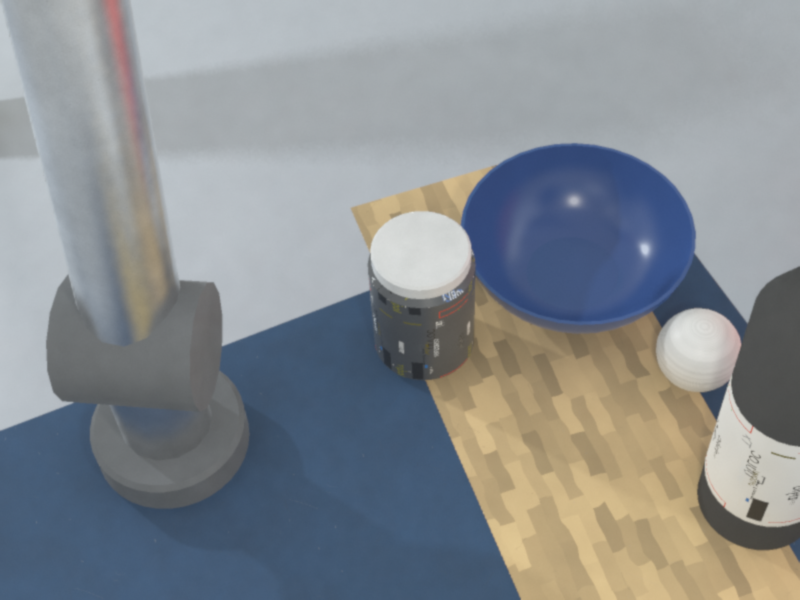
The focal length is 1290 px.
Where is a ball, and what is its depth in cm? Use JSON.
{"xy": [698, 350], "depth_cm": 99.7}
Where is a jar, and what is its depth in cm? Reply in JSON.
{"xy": [422, 295], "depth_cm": 96.6}
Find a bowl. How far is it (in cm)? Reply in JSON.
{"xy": [578, 237], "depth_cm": 113.9}
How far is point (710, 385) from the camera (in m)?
1.010
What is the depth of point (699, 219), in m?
2.013
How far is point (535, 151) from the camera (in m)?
1.123
